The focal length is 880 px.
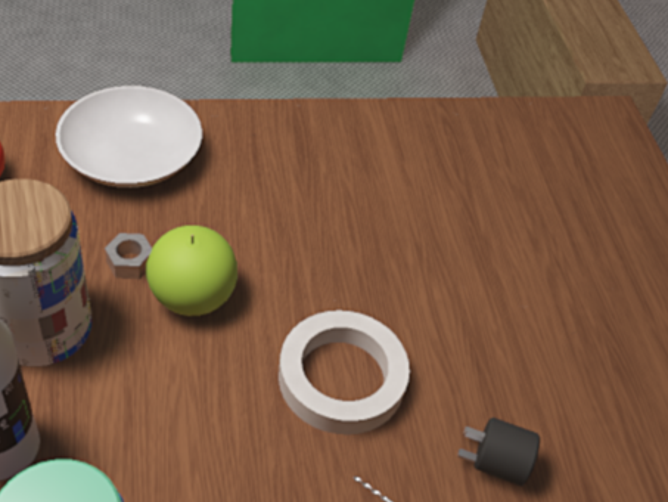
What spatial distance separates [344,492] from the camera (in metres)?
0.705

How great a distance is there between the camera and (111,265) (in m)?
0.812

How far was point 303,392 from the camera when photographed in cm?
73.3

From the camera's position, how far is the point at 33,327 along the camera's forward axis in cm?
69.7

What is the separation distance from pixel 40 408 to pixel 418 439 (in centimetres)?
31.5

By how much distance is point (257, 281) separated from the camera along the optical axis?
83.3 cm

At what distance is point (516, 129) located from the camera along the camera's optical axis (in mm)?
1023

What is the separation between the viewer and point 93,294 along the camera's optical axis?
80.1 centimetres

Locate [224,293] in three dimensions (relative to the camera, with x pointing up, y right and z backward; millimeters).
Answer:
(-37, -96, -769)

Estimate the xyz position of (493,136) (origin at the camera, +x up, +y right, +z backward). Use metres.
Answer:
(0.130, 0.182, -1.010)

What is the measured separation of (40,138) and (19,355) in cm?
29.1

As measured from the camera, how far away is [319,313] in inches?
32.18

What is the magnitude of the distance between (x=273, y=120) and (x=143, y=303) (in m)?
0.288

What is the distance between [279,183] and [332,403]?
0.921 feet

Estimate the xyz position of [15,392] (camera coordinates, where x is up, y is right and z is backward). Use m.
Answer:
(-0.100, -0.226, -0.617)

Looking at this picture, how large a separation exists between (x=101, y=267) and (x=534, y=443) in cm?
41.9

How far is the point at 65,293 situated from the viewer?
0.691 metres
